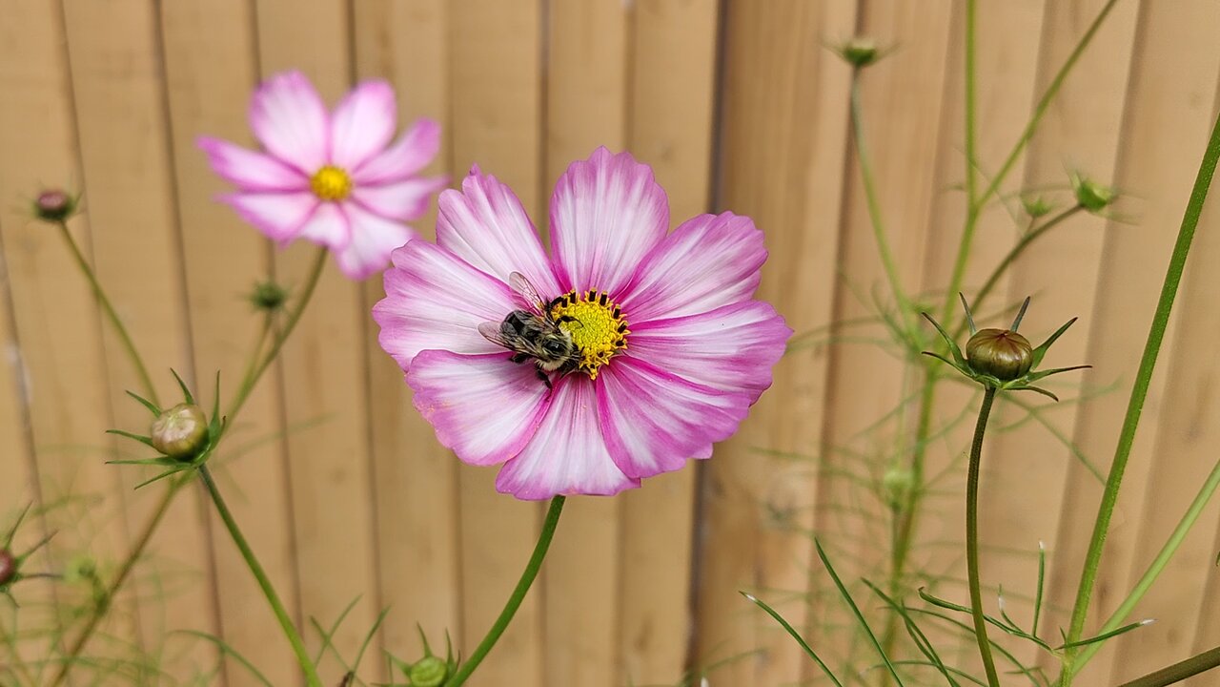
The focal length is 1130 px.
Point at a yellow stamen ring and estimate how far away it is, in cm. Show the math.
Location: (592, 326)
Edges: (572, 291), (609, 361)
Apparent span = sqrt((609 - 572)**2 + (361 - 291)**2) = 79 px
Real span ~ 1.4 cm
Depth = focal length * real span / apparent span = 1130 * 1.4 / 79 = 20.0 cm
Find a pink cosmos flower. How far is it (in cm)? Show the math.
Location: (611, 317)
Edges: (374, 317), (787, 335)
Apparent span = sqrt((787 - 374)**2 + (335 - 317)**2) = 413 px
Real span ~ 6.9 cm
Depth = focal length * real span / apparent span = 1130 * 6.9 / 413 = 18.9 cm
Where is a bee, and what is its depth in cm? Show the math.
Location: (535, 333)
Edges: (509, 275), (567, 373)
Apparent span = sqrt((567 - 509)**2 + (373 - 275)**2) = 114 px
Real span ~ 1.9 cm
Depth = focal length * real span / apparent span = 1130 * 1.9 / 114 = 18.8 cm
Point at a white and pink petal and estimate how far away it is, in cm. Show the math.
Location: (717, 346)
Edges: (630, 344), (783, 347)
Apparent span = sqrt((783 - 630)**2 + (347 - 344)**2) = 153 px
Real span ~ 2.5 cm
Depth = focal length * real span / apparent span = 1130 * 2.5 / 153 = 18.5 cm
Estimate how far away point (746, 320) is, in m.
0.18
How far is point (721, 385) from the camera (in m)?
0.18
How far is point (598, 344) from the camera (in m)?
0.20
